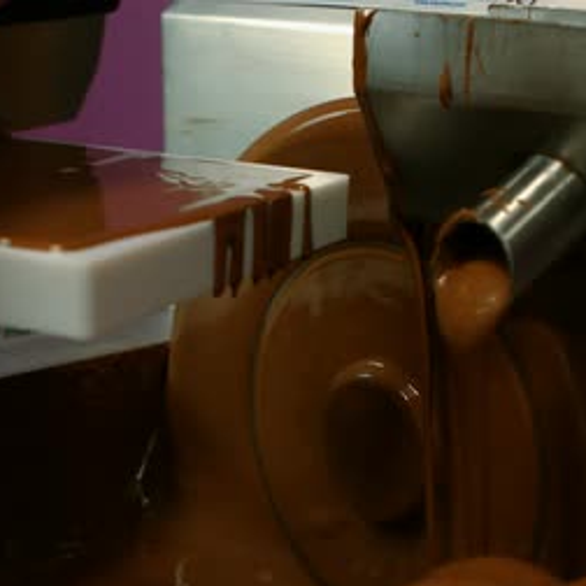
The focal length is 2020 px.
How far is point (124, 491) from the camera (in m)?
1.214
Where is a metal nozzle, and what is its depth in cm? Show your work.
Pixel: (526, 219)
Opposite edges: (459, 259), (584, 184)
Size in the image = sqrt((584 - 459)^2 + (259 - 184)^2) = 146 px
Actual size: about 6.2 cm
Depth = focal length * actual size / size in the image = 2020 * 6.2 / 146 = 85.8 cm
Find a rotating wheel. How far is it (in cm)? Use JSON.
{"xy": [349, 422], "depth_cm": 104.4}
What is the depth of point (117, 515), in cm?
120.6
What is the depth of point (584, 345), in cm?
93.4
